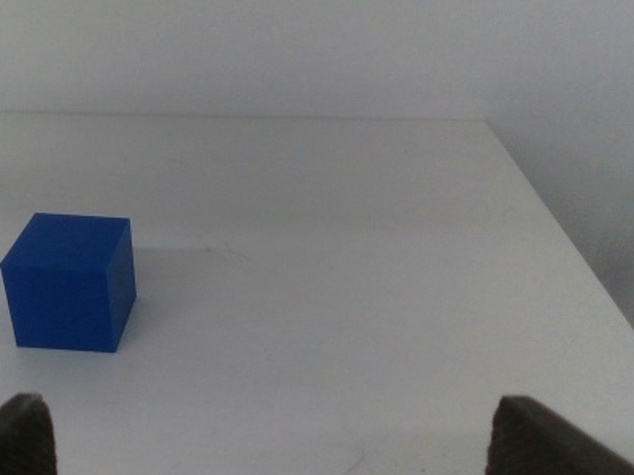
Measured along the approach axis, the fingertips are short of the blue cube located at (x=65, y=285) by 21.1 centimetres.
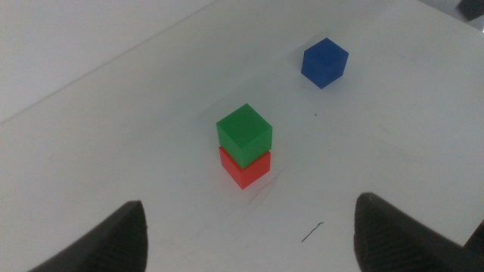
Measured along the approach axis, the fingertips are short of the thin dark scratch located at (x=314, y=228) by 27.0 centimetres.
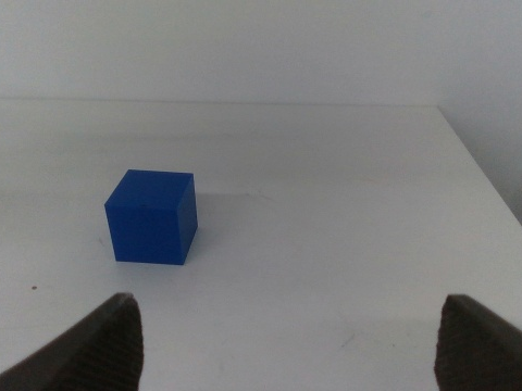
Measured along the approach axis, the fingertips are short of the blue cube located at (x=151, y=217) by 21.1 centimetres.
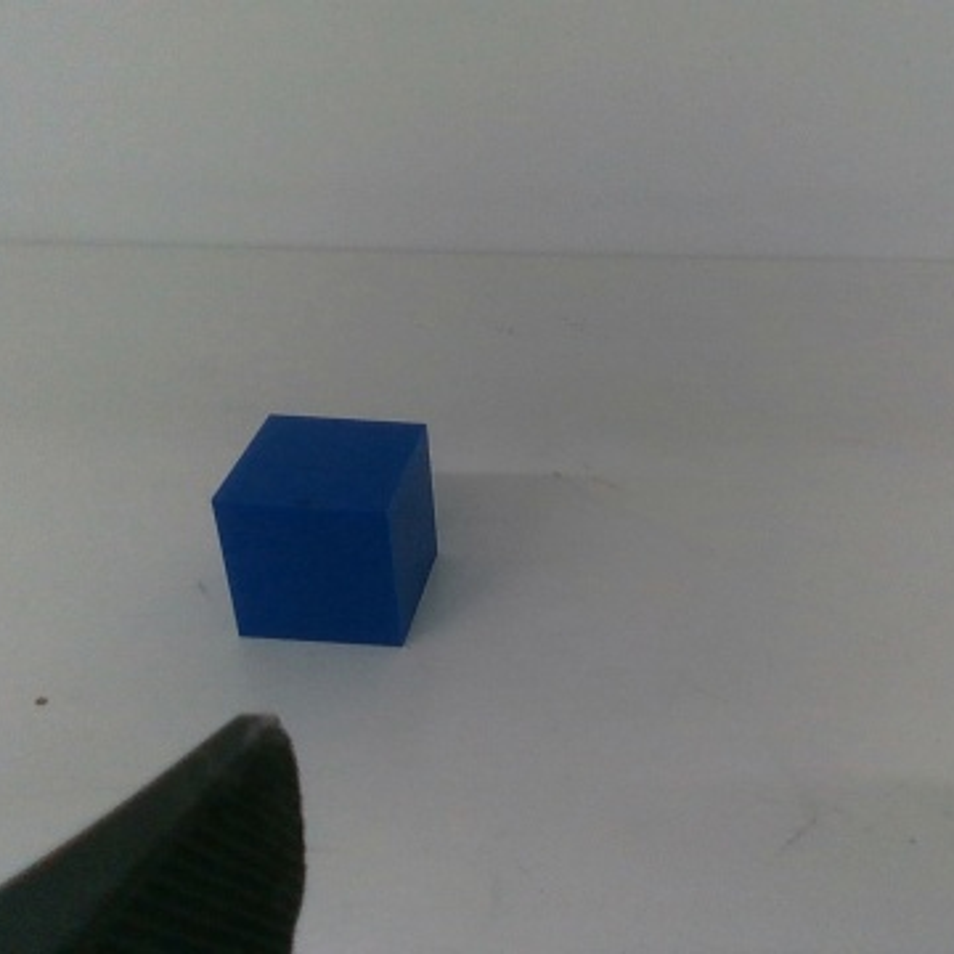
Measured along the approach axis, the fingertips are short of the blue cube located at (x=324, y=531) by 21.0 centimetres.
